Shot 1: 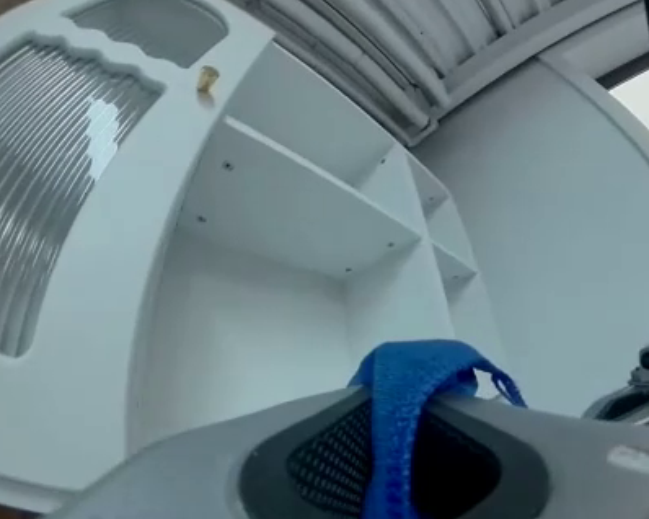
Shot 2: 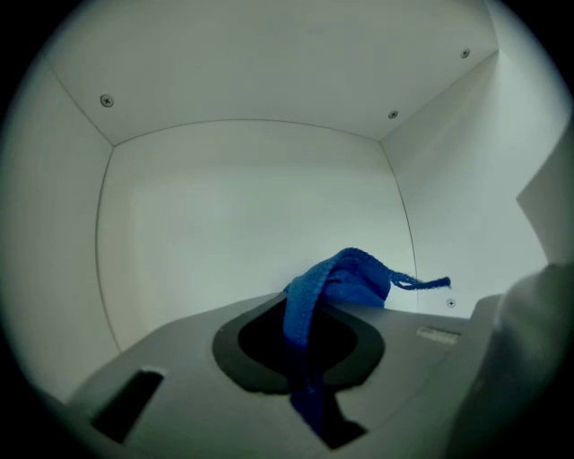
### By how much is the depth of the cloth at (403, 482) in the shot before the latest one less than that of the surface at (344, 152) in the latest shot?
8.3 cm

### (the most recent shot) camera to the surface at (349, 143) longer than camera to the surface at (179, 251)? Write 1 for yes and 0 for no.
1

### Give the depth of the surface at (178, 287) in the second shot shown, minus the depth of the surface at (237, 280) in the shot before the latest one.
-37.3 cm

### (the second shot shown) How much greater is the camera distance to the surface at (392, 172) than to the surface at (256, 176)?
About 6.6 cm

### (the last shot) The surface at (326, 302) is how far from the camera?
About 8.5 cm

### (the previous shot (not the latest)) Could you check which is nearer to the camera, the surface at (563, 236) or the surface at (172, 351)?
The surface at (172, 351)

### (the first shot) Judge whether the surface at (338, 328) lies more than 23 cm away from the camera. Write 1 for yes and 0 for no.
1

